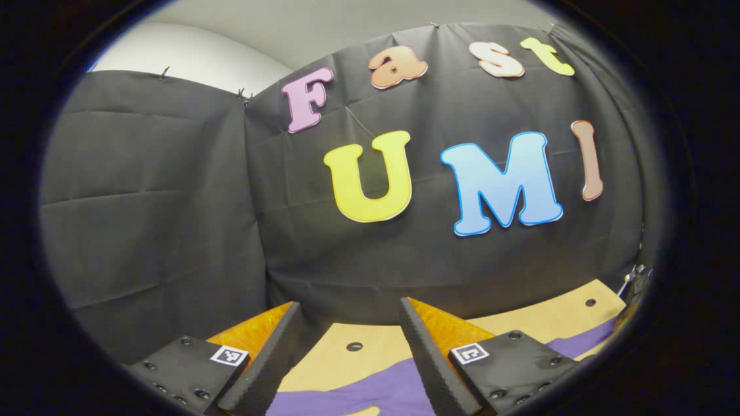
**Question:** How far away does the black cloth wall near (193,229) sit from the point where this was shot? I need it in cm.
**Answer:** Estimated at 72.1 cm.

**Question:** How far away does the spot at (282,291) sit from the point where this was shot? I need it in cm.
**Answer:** Estimated at 107.8 cm.

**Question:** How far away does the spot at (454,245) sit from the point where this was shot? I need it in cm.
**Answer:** Estimated at 69.9 cm.

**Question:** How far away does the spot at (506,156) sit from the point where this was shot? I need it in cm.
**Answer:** Estimated at 60.9 cm.

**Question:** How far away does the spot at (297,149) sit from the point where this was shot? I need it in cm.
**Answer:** Estimated at 101.7 cm.

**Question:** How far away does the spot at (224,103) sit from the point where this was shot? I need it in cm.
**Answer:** Estimated at 96.6 cm.

